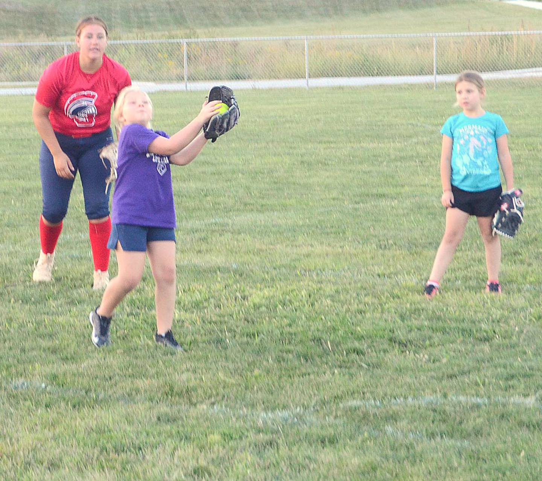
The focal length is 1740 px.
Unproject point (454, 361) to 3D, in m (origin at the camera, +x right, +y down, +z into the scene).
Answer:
(0.93, 0.61, 8.84)

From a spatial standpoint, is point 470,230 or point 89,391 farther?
point 470,230

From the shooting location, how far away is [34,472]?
650 centimetres

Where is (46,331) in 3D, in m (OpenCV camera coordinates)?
(-1.31, 0.53, 10.10)

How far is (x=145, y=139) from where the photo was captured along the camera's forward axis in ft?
28.9

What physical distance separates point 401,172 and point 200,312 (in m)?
11.3

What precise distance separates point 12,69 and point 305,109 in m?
23.9

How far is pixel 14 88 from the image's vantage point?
50219mm

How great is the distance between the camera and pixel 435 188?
63.5 ft

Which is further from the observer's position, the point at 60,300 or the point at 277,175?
the point at 277,175

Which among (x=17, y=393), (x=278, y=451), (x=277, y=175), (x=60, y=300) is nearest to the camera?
(x=278, y=451)

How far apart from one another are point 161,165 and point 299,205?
8.97 meters

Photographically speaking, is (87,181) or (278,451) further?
(87,181)

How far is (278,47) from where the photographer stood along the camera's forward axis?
200 feet

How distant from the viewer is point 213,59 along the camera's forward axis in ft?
184

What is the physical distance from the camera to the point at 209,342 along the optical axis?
381 inches

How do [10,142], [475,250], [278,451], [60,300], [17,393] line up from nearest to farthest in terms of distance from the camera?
[278,451]
[17,393]
[60,300]
[475,250]
[10,142]

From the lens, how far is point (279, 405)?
7.77m

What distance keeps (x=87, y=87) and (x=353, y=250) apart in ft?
11.1

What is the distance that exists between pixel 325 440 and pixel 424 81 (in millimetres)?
41466

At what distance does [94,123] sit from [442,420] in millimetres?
4989

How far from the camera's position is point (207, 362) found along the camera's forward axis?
8.99 metres

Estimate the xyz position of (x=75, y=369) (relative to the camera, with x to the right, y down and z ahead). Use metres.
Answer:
(-0.99, 0.65, 8.80)
